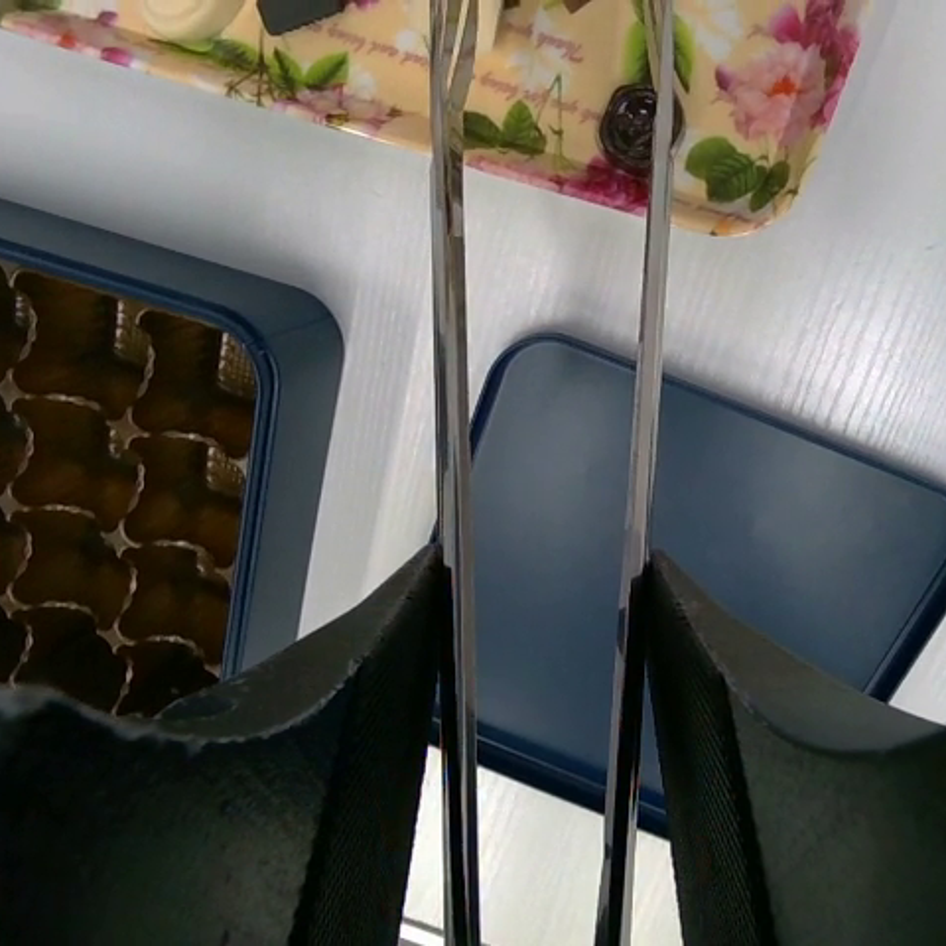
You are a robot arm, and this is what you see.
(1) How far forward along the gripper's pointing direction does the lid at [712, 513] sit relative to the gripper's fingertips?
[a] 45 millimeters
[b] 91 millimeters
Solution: [b] 91 millimeters
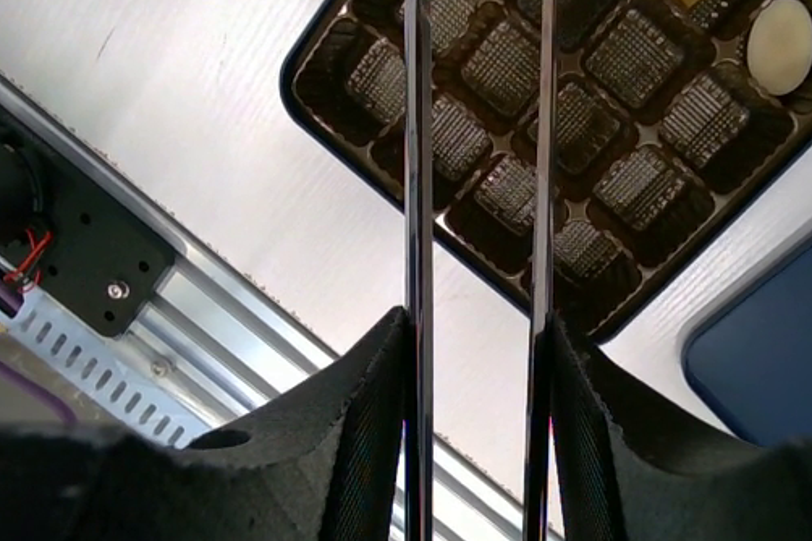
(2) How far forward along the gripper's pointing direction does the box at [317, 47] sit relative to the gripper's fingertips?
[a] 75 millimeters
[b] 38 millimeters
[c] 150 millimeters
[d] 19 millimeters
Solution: [c] 150 millimeters
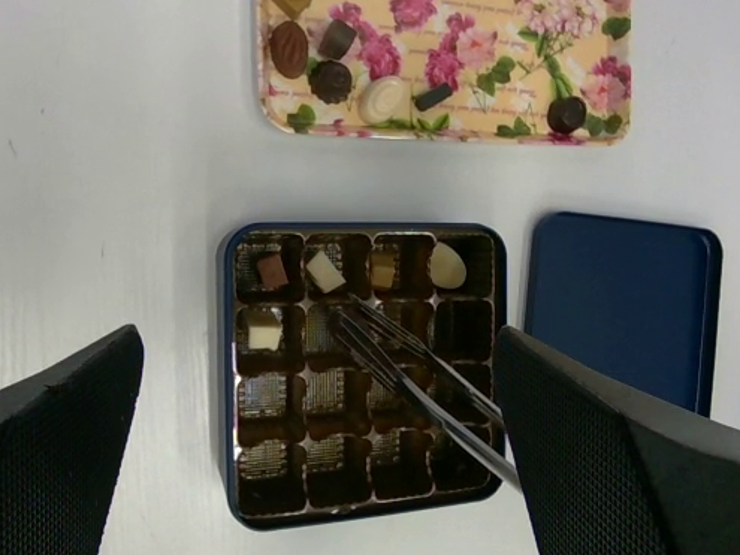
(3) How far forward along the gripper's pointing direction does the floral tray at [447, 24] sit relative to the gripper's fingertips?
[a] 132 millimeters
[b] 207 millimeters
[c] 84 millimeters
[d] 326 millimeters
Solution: [d] 326 millimeters
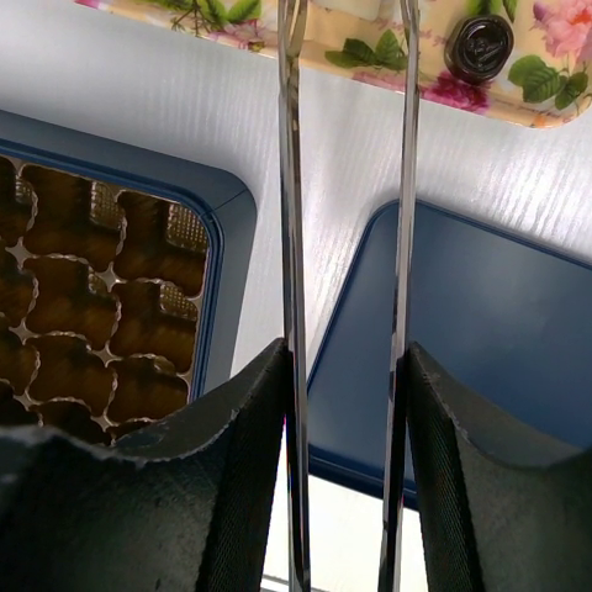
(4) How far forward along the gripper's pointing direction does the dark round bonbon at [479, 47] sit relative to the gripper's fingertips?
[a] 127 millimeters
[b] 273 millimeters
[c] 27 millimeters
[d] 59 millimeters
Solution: [a] 127 millimeters
